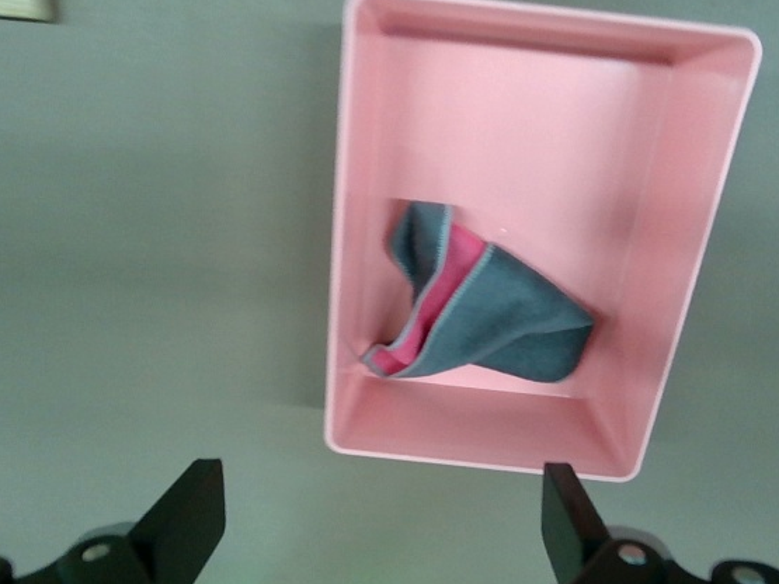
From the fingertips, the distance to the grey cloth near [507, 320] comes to 29.8 cm.
